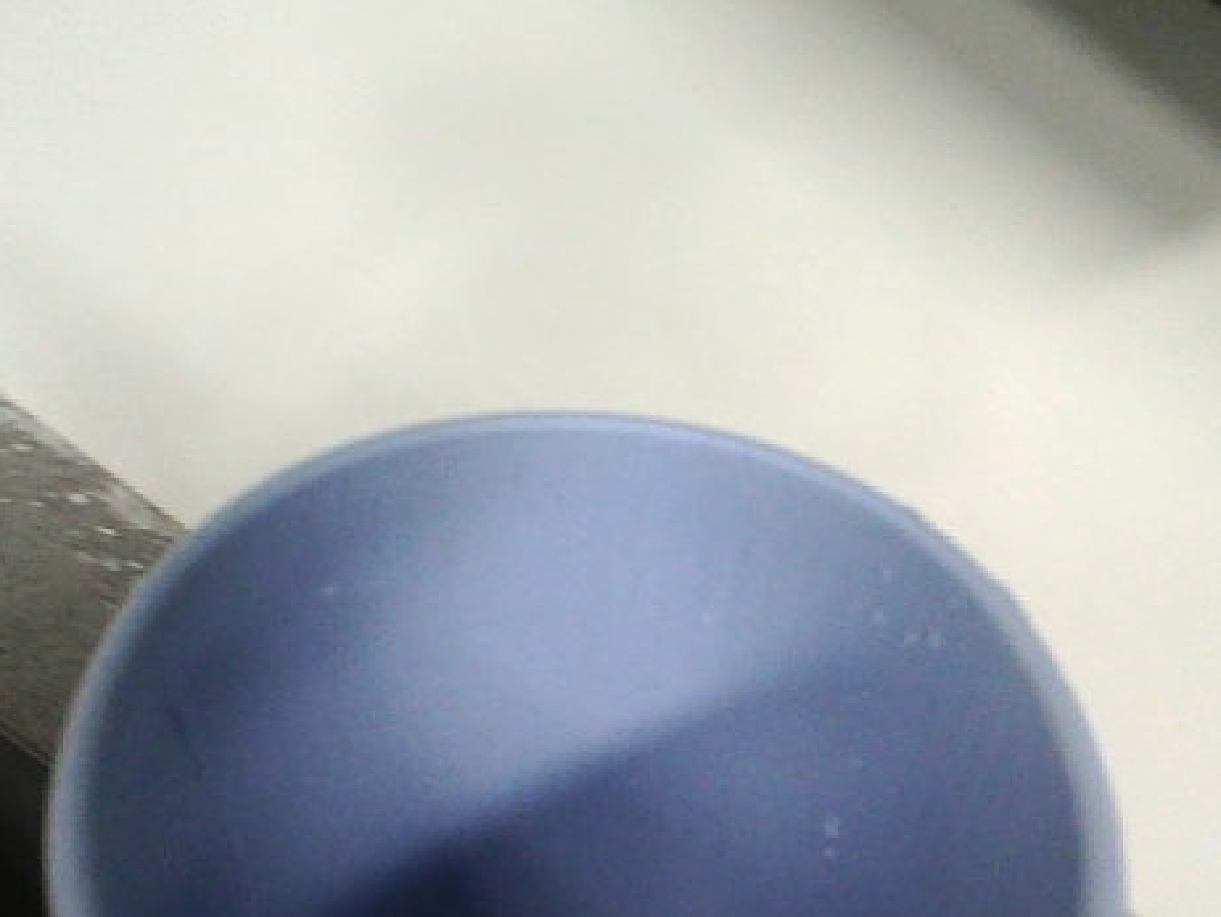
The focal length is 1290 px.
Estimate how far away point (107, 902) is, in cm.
8.8
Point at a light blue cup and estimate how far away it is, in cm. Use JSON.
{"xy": [585, 831], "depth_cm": 14.3}
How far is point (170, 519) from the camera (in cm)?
43.5
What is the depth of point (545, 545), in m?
0.116
